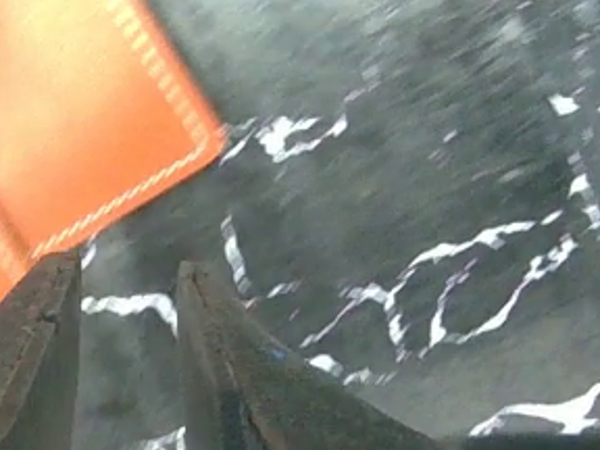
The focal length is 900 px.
Quick one: depth of point (553, 194)?
Options: 0.82 m | 0.41 m | 0.20 m | 0.10 m
Answer: 0.20 m
Roughly how far is point (471, 32) from point (257, 96) in the actual scene?
Options: 0.03 m | 0.05 m | 0.08 m
Answer: 0.05 m
Where along the depth axis is point (194, 5), counting from the camera?
Options: 0.09 m | 0.18 m
Answer: 0.18 m
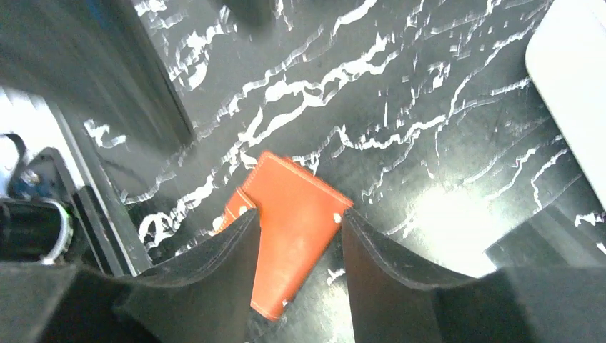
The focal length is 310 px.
Quick one: depth of point (509, 248)?
Options: 0.13 m | 0.20 m
Answer: 0.20 m
Roughly how far is point (458, 139) from point (509, 248) in the actual scene?
Options: 0.08 m | 0.03 m | 0.05 m
Answer: 0.08 m
Where along the depth axis is point (567, 220), counting from the camera?
Options: 0.05 m | 0.19 m | 0.09 m
Answer: 0.19 m
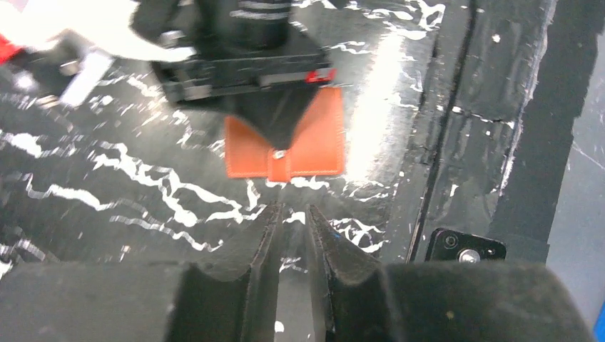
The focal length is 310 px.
Quick one: depth of point (601, 185)?
Options: 0.29 m | 0.61 m
Answer: 0.29 m
Roughly how far is point (39, 177) from point (84, 247) in the actual scene?
Options: 0.08 m | 0.17 m
Answer: 0.08 m
Where along the depth axis is point (448, 116), counting from the camera?
Options: 0.30 m | 0.53 m | 0.17 m
Answer: 0.30 m
